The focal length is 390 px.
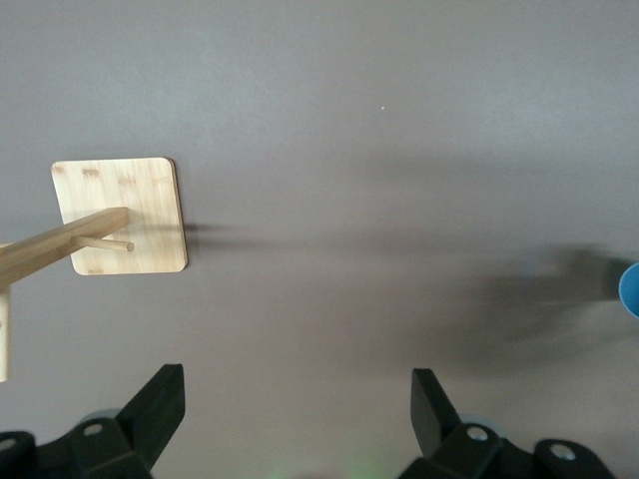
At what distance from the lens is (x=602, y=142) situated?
51.5 cm

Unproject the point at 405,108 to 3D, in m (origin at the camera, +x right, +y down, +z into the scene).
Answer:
(0.108, -0.175, 0.499)

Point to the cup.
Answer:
[631, 288]

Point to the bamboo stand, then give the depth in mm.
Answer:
(140,190), 515 mm

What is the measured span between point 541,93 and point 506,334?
349mm

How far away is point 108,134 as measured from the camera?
1.652 ft

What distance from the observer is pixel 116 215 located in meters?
0.494

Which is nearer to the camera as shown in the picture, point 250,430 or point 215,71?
point 215,71

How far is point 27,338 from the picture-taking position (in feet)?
1.925

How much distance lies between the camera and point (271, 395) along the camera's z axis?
0.620m

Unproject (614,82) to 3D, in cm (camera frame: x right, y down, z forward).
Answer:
(37.6, -20.8, 49.4)

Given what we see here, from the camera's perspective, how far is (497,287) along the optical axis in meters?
0.572

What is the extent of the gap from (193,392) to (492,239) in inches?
20.37

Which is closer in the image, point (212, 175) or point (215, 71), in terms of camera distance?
point (215, 71)

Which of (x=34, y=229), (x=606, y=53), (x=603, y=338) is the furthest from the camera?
(x=603, y=338)

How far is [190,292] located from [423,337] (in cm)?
35.8

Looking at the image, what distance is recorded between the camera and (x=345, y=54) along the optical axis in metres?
0.481

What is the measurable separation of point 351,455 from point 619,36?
719 mm

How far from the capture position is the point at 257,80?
488 millimetres
